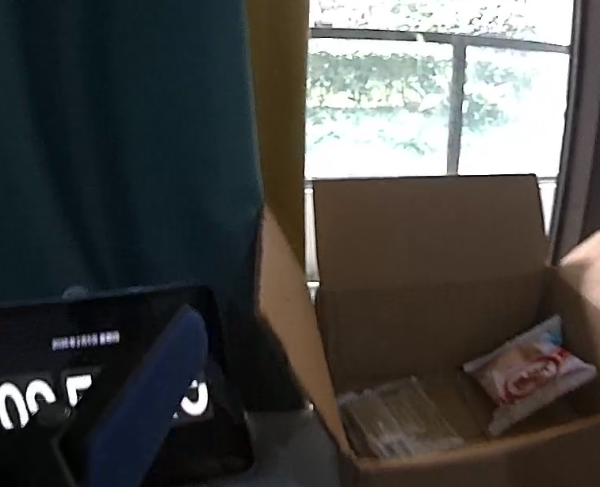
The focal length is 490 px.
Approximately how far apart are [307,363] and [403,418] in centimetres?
18.0

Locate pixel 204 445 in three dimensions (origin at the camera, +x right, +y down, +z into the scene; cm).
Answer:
(-8.8, 17.3, 38.9)

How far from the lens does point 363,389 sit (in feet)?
1.541

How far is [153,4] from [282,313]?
218 mm

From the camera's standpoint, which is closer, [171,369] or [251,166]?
[171,369]

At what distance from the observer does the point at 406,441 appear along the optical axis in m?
0.396

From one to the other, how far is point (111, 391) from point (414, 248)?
431mm

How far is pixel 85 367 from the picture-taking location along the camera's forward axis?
364 millimetres

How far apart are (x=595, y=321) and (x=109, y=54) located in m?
0.480

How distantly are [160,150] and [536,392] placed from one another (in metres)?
0.388

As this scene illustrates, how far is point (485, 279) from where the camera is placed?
0.490 meters

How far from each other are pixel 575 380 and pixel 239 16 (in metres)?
0.423

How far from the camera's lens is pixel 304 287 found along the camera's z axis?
1.402 feet

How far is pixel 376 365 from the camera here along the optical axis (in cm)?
51.1

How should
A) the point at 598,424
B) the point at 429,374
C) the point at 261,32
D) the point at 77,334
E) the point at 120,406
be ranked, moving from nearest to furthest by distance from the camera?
the point at 120,406
the point at 598,424
the point at 261,32
the point at 77,334
the point at 429,374

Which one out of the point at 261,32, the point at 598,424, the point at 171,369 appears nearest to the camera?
the point at 171,369

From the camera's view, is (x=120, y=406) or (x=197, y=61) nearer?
(x=120, y=406)

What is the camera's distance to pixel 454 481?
0.261 m

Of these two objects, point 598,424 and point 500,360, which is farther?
point 500,360

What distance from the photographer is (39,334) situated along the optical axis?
0.353m

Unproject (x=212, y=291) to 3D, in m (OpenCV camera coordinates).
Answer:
(-0.074, 0.041, 0.404)

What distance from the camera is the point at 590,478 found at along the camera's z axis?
268mm

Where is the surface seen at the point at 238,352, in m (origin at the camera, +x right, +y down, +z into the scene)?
(-0.060, 0.103, 0.450)
